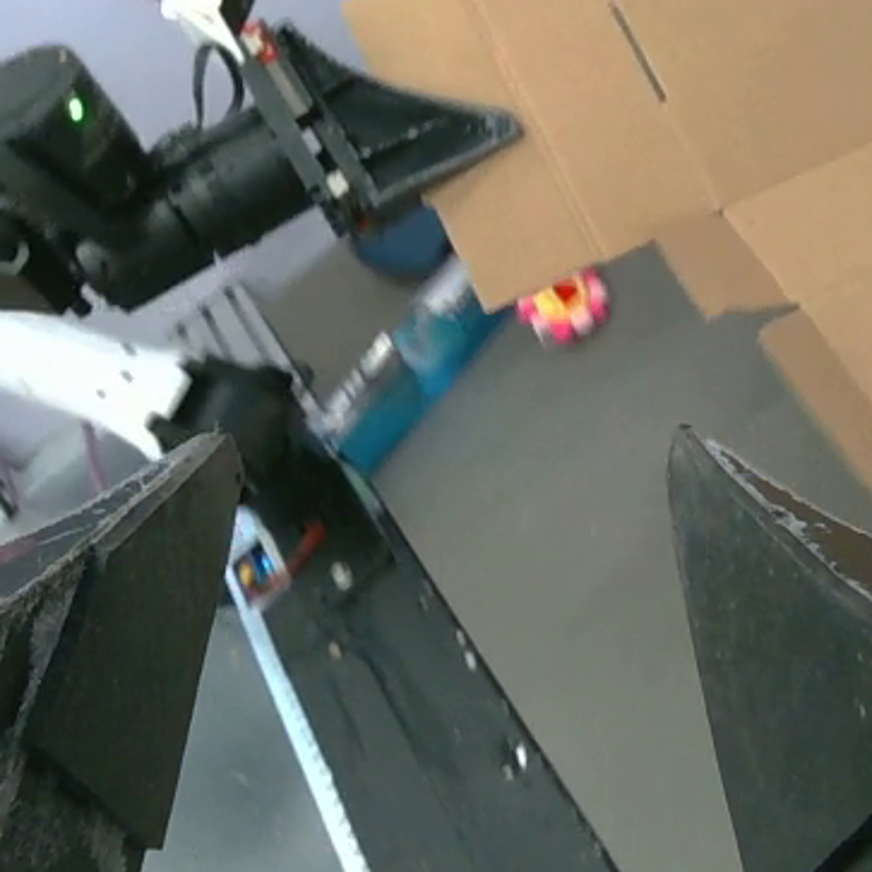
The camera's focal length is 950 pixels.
I'm aiming for the box at (863, 25): left or right from here?
(A) right
(B) left
-> (A)
Robot, how far forward along the gripper's axis is the box at (863, 25) from your fingertips?
(A) 0.306m
(B) 0.144m
-> (A)
